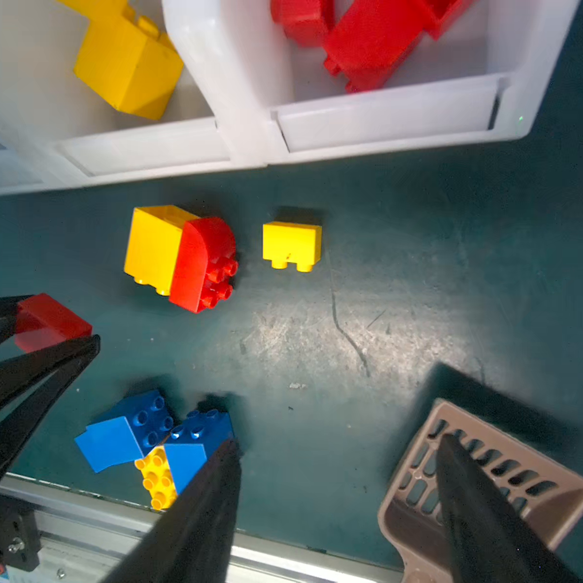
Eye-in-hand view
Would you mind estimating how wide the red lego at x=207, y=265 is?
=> About 0.034 meters.
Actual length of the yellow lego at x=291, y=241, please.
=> About 0.034 meters.
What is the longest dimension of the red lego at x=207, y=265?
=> About 0.055 meters.
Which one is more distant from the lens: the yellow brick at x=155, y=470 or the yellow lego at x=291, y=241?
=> The yellow brick.
